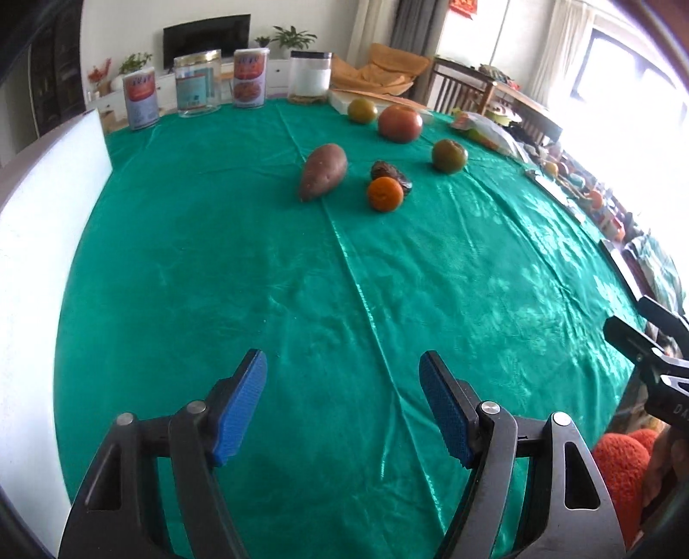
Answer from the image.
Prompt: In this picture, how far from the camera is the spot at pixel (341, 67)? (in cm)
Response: 149.0

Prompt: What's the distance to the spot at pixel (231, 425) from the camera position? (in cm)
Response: 7.1

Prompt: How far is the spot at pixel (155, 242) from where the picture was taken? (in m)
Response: 0.173

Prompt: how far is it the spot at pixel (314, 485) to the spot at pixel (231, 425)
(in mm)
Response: 64

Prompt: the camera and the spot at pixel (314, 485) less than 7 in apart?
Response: yes

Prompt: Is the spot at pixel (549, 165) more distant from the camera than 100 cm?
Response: no

